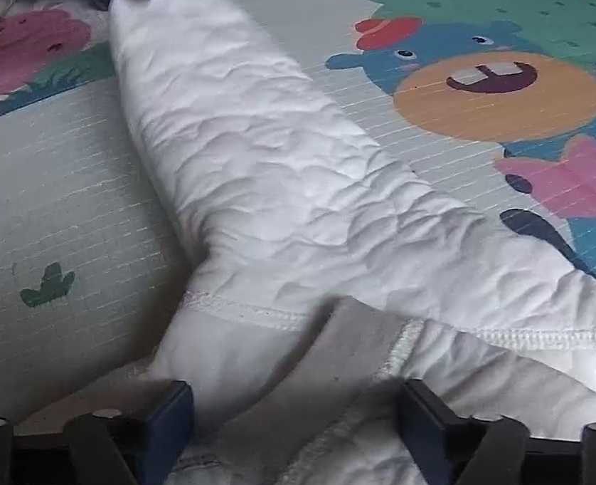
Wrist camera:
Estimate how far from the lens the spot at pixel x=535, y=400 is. The distance between the lens and the spot at pixel x=535, y=400 is 0.119 m.
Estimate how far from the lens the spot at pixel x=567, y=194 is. The distance between the lens and the spot at pixel x=567, y=194 is 0.238 m.
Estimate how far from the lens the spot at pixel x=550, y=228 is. The distance between the lens and the spot at pixel x=550, y=228 is 0.222 m.
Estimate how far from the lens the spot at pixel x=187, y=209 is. The distance between the lens and the spot at pixel x=187, y=209 is 0.185 m.
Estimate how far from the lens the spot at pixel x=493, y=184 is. The distance between the lens and the spot at pixel x=493, y=184 is 0.243 m.
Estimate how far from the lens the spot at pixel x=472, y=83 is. The distance between the lens and the spot at pixel x=472, y=83 is 0.309 m.
